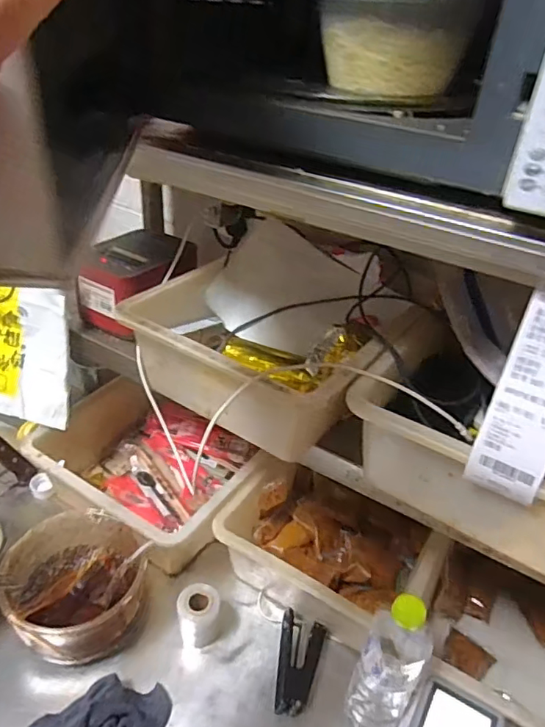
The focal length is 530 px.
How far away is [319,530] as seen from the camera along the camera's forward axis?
806 millimetres

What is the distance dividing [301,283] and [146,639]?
532 millimetres

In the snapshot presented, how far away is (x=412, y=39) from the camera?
18.13 inches

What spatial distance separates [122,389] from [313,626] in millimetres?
510

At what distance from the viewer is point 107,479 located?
2.965ft

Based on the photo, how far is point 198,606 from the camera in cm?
69.1

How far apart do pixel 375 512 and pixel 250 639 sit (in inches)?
10.05

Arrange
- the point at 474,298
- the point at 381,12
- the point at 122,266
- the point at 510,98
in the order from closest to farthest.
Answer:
the point at 510,98 < the point at 381,12 < the point at 474,298 < the point at 122,266

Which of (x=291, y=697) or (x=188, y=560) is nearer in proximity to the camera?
(x=291, y=697)

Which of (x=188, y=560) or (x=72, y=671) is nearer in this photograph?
(x=72, y=671)

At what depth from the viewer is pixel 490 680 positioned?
2.296ft

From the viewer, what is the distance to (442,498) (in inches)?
19.74

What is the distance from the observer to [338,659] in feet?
2.268

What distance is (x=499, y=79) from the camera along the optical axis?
14.04 inches

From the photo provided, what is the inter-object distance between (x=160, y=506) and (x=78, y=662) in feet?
0.836

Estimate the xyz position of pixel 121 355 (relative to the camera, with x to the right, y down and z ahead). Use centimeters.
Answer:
(-22.1, -1.1, 77.5)

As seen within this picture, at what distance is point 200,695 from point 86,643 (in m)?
0.154

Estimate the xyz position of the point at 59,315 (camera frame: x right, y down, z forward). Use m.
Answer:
(-0.292, -0.066, 0.729)

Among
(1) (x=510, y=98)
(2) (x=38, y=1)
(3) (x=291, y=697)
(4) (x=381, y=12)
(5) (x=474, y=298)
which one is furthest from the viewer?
(3) (x=291, y=697)

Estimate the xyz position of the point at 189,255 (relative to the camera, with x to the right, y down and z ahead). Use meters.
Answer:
(-0.121, -0.158, 0.772)

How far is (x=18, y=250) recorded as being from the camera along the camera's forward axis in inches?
8.60

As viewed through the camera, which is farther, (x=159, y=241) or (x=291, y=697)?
(x=159, y=241)

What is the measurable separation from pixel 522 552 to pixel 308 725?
36.0 cm
